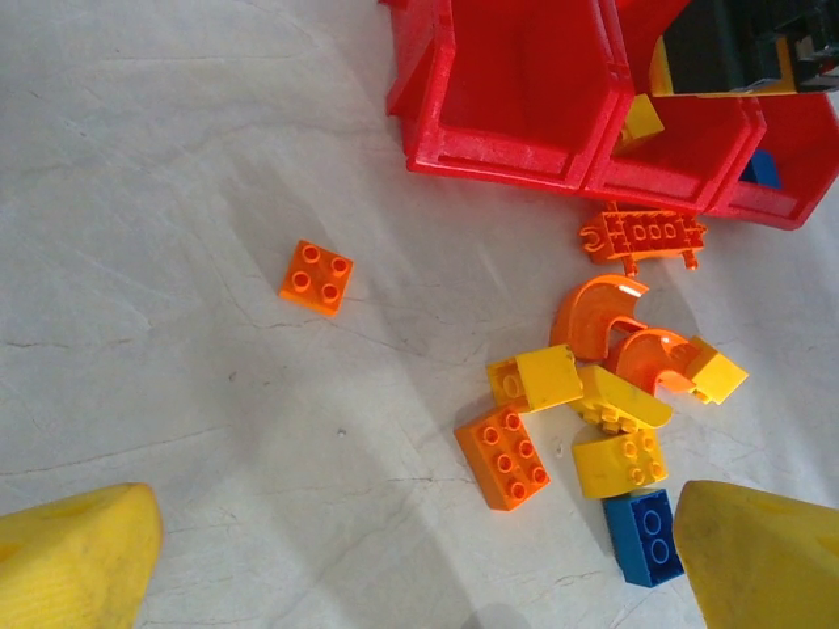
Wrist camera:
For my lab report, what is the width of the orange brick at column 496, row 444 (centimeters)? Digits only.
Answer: 3.5
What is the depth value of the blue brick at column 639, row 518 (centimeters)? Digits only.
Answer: 29.6
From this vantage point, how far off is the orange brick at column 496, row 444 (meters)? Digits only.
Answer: 0.273
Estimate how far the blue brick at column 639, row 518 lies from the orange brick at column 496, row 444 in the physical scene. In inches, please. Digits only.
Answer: 4.0
